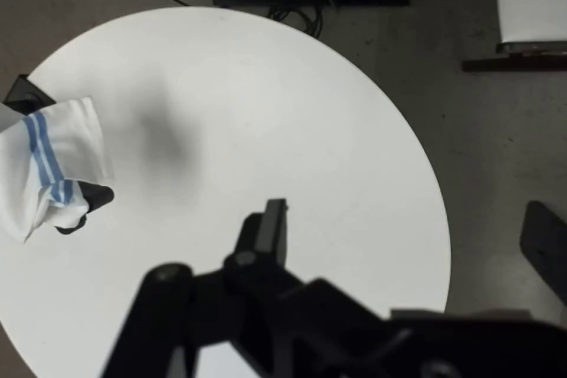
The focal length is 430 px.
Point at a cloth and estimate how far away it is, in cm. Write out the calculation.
Position in the image: (20, 157)
Edges: (28, 115), (28, 237)
Span in pixels = 237 - 115 = 122 px
Physical span ≈ 15.6 cm
Distance = focal length × physical span / span in pixels = 430 × 15.6 / 122 = 55.0 cm
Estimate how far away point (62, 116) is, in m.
0.575
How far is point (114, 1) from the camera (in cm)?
152.6
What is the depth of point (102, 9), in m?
1.535
